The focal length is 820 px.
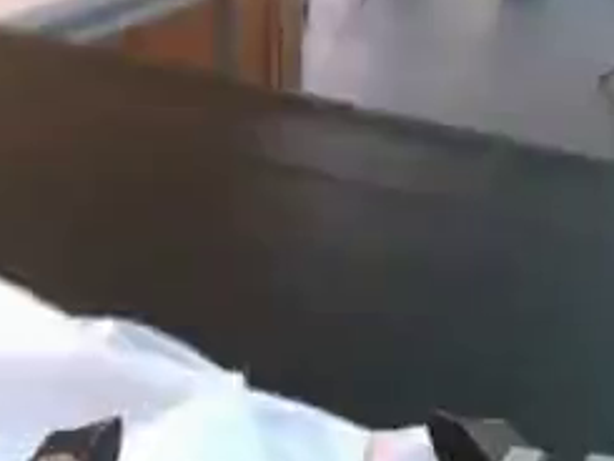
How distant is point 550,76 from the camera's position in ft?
10.776

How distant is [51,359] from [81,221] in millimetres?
162

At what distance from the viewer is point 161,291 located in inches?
15.10

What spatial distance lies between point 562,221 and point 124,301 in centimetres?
24.6

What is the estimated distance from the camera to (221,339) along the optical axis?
35.5 cm

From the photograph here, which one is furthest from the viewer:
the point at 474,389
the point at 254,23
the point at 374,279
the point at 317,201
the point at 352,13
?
the point at 352,13

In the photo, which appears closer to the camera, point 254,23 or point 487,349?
point 487,349

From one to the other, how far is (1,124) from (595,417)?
16.43 inches

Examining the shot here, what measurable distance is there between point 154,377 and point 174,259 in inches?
5.15

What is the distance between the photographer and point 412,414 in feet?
1.052

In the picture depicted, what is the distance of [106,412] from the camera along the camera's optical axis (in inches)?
10.80

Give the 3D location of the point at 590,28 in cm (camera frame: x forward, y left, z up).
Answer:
(394.7, -131.5, 94.5)

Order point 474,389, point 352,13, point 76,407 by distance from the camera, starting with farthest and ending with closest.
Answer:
point 352,13 > point 474,389 > point 76,407

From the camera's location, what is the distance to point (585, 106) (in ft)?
9.879

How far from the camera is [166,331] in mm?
357

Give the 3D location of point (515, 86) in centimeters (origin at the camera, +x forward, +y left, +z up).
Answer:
(317.5, -77.8, 54.6)

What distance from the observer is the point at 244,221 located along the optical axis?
0.447 meters

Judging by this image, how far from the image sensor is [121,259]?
40.6cm

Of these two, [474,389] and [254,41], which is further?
[254,41]

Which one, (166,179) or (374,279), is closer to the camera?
(374,279)

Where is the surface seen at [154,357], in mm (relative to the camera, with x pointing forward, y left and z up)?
(302, 58, -47)

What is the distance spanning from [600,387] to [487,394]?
48 mm

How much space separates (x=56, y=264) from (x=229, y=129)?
19.6cm
